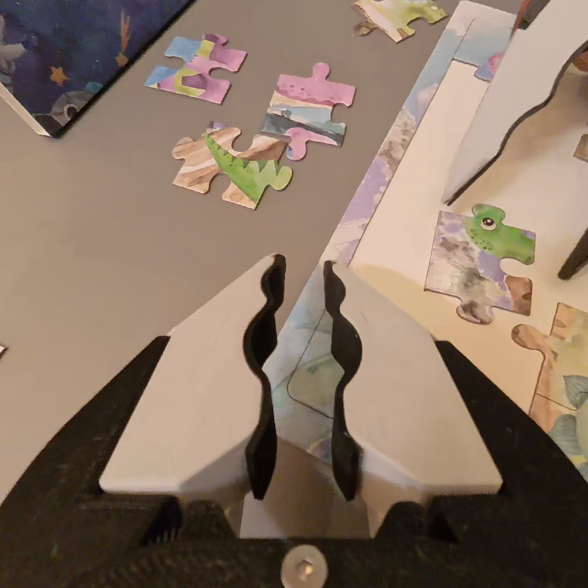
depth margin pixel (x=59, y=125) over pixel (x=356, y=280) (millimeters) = 96
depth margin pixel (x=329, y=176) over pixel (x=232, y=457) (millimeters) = 139
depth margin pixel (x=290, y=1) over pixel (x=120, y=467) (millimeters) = 199
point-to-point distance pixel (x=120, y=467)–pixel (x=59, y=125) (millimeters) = 211
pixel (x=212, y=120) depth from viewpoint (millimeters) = 223
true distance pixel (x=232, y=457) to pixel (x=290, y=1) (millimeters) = 298
